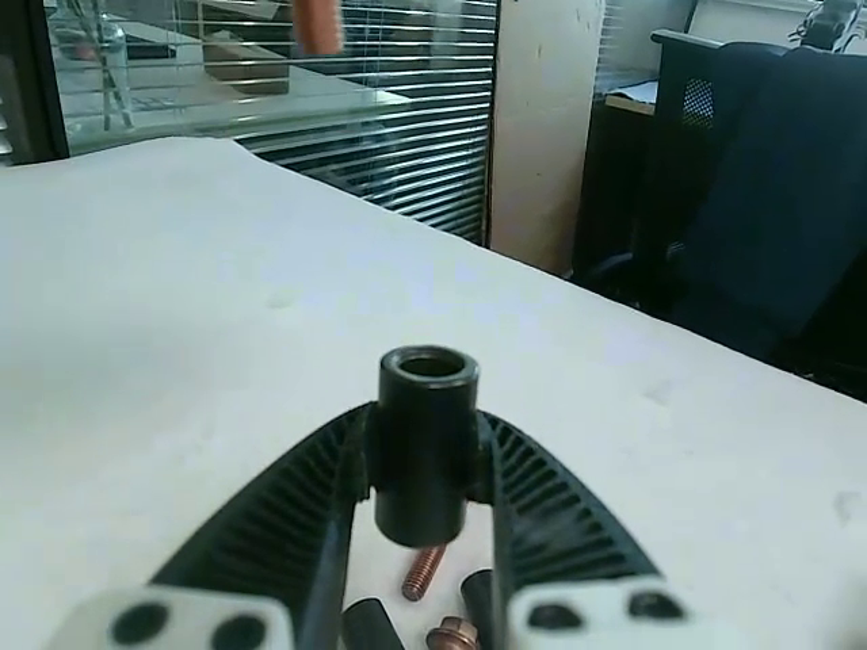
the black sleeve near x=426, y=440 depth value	11.9 centimetres.
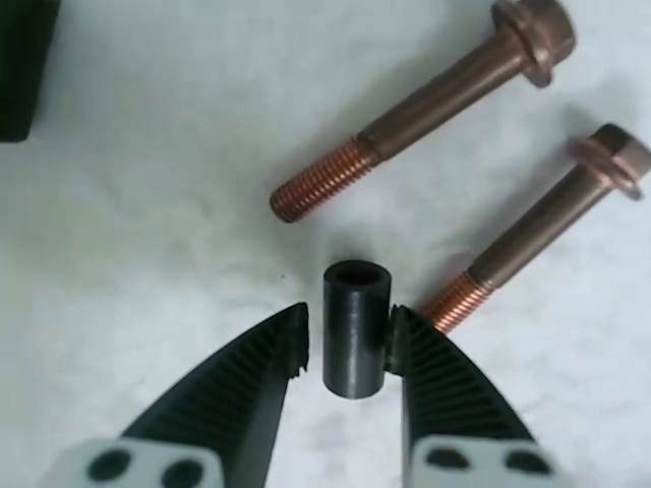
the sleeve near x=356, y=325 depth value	11.6 centimetres.
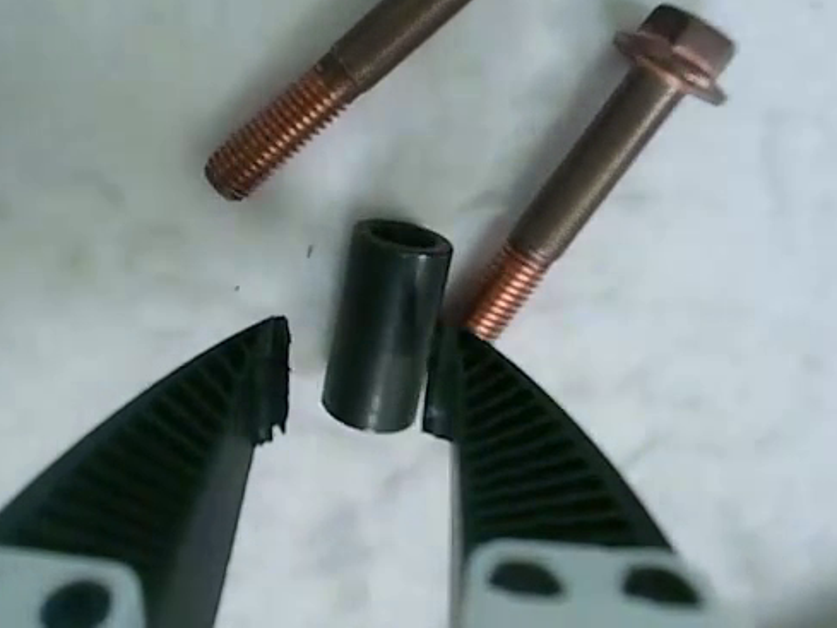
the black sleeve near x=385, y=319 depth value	13.1 centimetres.
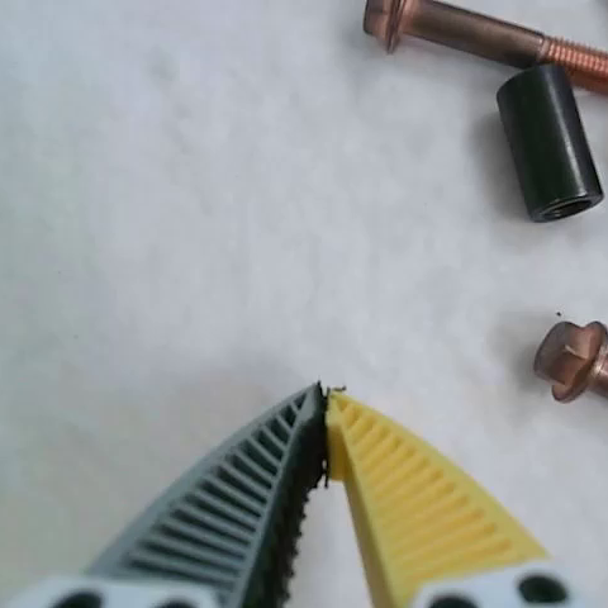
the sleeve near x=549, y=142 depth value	13.0 centimetres.
